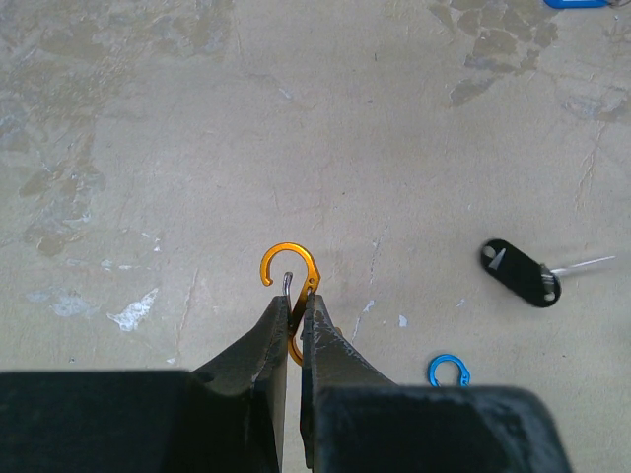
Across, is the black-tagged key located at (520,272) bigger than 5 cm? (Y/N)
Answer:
N
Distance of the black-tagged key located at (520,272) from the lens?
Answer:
~22.8 cm
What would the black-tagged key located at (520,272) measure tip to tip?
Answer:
~5.6 cm
